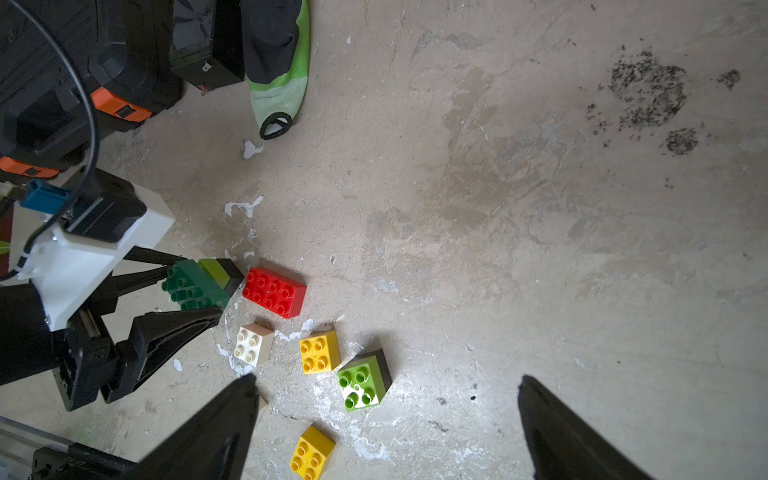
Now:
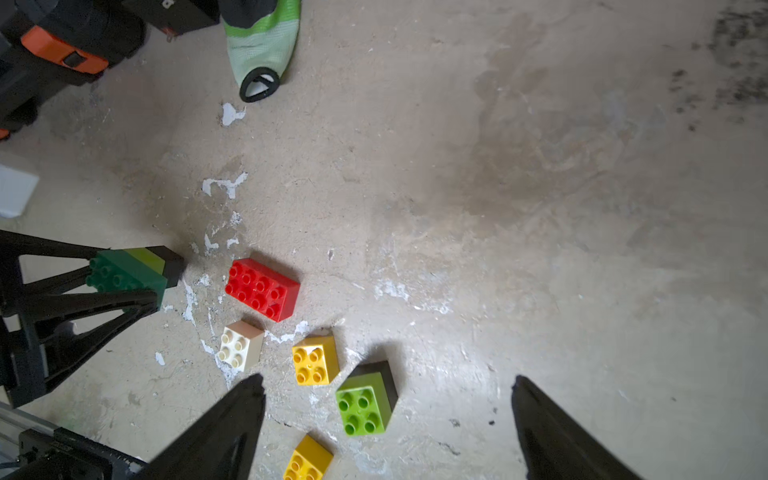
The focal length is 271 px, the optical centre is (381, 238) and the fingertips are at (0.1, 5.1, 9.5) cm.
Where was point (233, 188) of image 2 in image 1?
[250, 209]
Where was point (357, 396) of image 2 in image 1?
[355, 372]
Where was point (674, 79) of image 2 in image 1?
[589, 111]
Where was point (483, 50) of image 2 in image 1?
[449, 94]
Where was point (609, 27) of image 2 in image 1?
[538, 76]
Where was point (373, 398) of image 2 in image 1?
[369, 374]
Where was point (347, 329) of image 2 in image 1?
[346, 323]
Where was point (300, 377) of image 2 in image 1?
[306, 366]
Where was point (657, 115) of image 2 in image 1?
[579, 136]
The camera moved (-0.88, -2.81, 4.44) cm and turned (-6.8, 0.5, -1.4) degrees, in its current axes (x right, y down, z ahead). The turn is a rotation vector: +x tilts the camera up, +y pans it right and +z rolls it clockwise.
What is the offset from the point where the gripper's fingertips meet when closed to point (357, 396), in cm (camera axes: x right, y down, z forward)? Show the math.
Match in image 1: (355, 372)
Lens distortion: small
With the camera's turn undone = (355, 372) rotated by (6.8, -0.5, 1.4) degrees = (351, 333)
Parallax in y = 333 - 396 = -63 px
Pixels from centre = 333 - 238 = 95 px
Depth = (focal length × move down - pixels from centre × move ahead) / parallax = (271 × (-2.81) - 95 × 4.44) / (-63) = (-761.51 - 421.8) / (-63) = -1183.31 / (-63) = 18.8 cm
Right of the camera ≈ -1.7 cm
Down from the camera ≈ 10.3 cm
Offset = (right, down, depth) - fingertips = (-1.7, 10.3, 18.8) - (0.1, 5.1, 9.5) = (-1.8, 5.2, 9.3) cm
Would closing now pinch that exact spot? no
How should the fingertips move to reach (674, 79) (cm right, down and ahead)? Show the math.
Match in image 1: (589, 111)
Lens distortion: small
With the camera's turn undone = (589, 111) rotated by (6.8, -0.5, 1.4) degrees = (602, 76)
Parallax in x = 602 - 674 = -72 px
Pixels from centre = 602 - 381 = 221 px
Depth = (focal length × move right - pixels from centre × move ahead) / parallax = (271 × (-0.88) - 221 × 4.44) / (-72) = (-238.48 - 981.24) / (-72) = -1219.72 / (-72) = 16.9 cm
Right of the camera ≈ 18.4 cm
Down from the camera ≈ -9.3 cm
Offset = (right, down, depth) - fingertips = (18.4, -9.3, 16.9) - (0.1, 5.1, 9.5) = (18.3, -14.4, 7.4) cm
Would closing now pinch that exact spot? no
